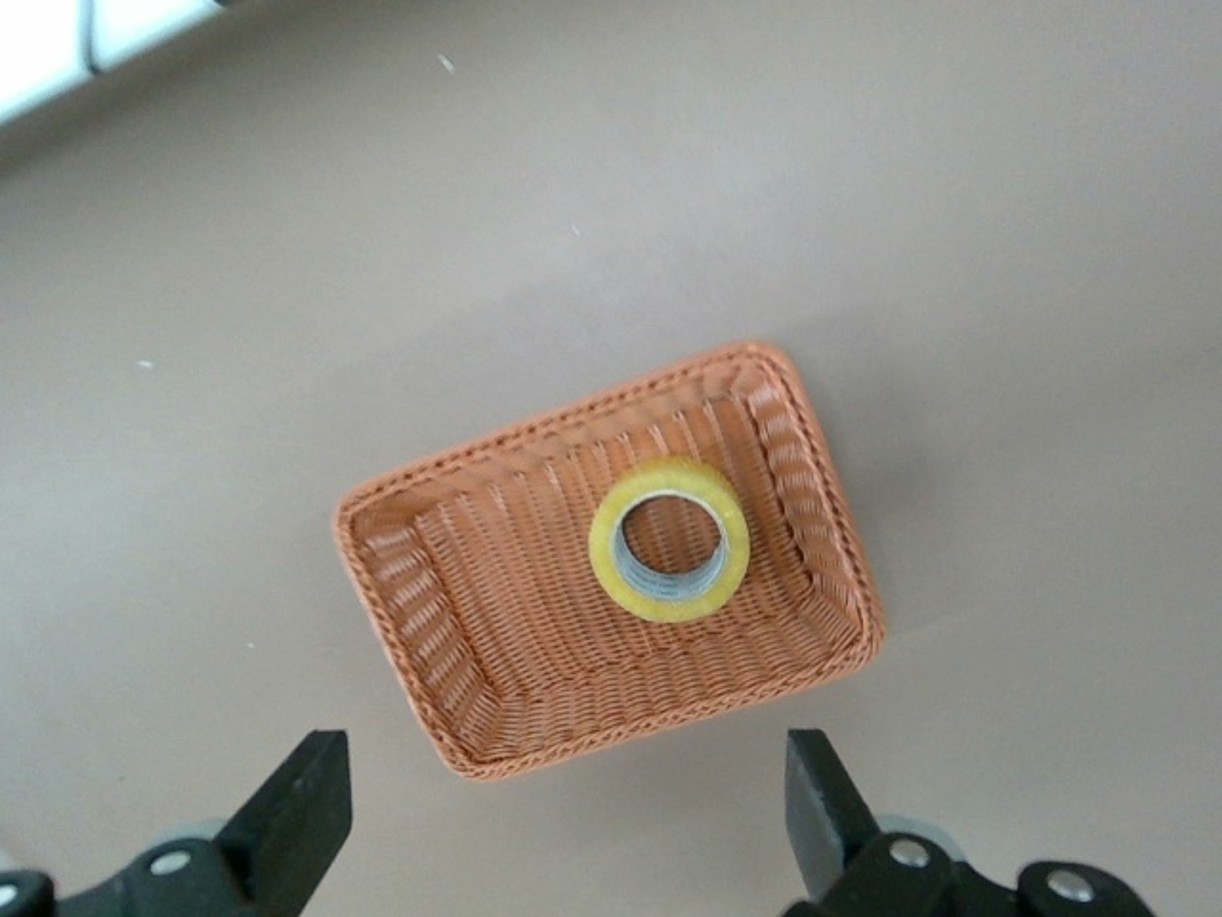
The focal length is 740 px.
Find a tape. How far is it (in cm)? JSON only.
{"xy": [642, 591], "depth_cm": 52.6}
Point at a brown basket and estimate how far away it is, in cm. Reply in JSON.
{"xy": [527, 673], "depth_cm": 59.9}
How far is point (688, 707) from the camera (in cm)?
53.0
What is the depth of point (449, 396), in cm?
56.4
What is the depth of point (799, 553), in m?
0.56
